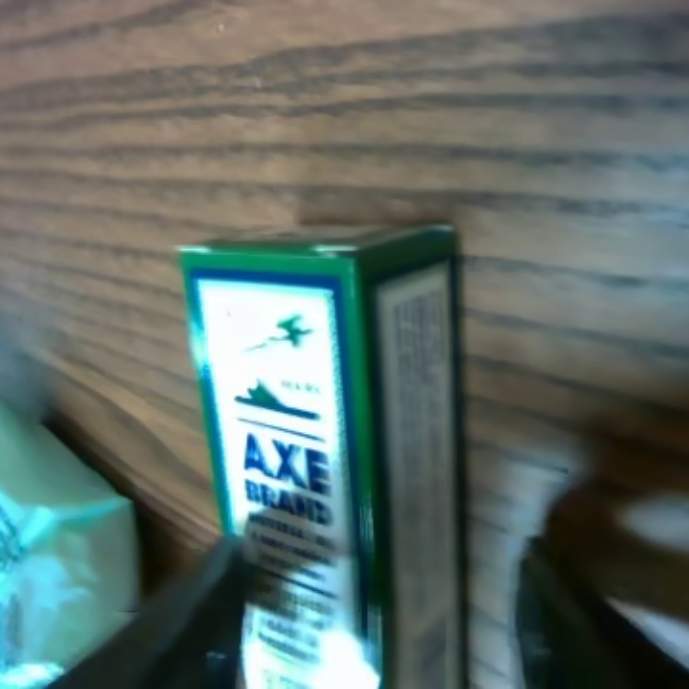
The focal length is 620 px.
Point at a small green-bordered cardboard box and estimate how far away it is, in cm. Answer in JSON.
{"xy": [322, 305], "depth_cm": 7.5}
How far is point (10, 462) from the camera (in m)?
0.146
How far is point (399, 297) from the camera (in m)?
0.080
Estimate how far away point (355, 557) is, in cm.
8.3
